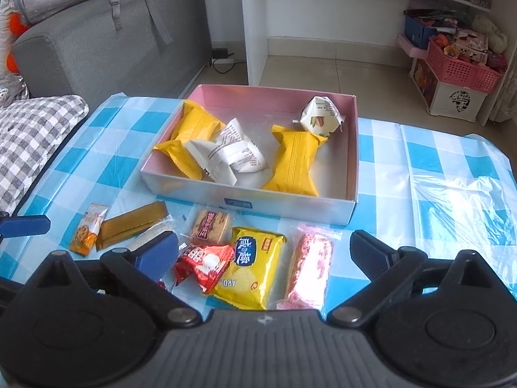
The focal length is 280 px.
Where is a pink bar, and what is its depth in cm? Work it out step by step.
Position in the image: (309, 268)
Endpoints: (290, 266), (329, 276)
Apparent size = √((329 − 290)² + (276 − 266)²) = 40 px
Physical size ≈ 3.7 cm
Distance from the camera = focal length × physical size / apparent size = 280 × 3.7 / 40 = 25.9 cm
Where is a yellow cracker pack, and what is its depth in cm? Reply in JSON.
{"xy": [251, 266], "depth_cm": 25.0}
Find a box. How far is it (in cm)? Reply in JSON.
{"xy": [303, 210], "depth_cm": 29.4}
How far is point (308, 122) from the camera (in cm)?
36.0
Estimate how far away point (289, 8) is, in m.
1.104
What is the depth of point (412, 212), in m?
0.305
